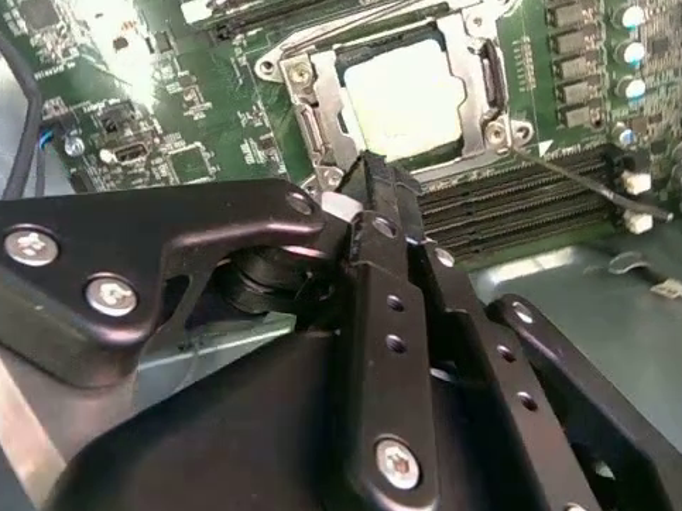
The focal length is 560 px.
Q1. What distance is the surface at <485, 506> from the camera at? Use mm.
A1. Maybe 73 millimeters.

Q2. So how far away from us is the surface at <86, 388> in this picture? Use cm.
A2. About 6.9 centimeters.

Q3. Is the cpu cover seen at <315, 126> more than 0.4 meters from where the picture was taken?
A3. No.

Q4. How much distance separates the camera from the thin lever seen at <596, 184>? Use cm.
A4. It's about 24.4 centimeters away.

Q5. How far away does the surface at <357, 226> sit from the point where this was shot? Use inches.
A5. It's roughly 4.7 inches from the lens.

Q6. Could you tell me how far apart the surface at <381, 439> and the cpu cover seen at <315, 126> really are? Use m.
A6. I'd say 0.175 meters.

